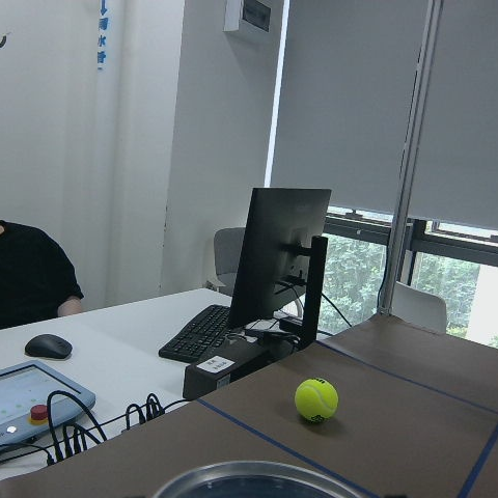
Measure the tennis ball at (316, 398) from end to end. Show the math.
Real span ≈ 6.7 cm
Endpoints: (316, 378), (316, 421)
Span in pixels = 421 − 378 = 43 px
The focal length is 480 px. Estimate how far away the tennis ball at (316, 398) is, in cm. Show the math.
Distance from the camera = focal length × real span / span in pixels = 480 × 6.7 / 43 = 74.8 cm
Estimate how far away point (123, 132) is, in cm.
249.2
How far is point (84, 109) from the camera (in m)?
2.51
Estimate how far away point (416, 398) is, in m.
0.90
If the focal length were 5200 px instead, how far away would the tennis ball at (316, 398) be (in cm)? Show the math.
Distance from the camera = focal length × real span / span in pixels = 5200 × 6.7 / 43 = 810.2 cm
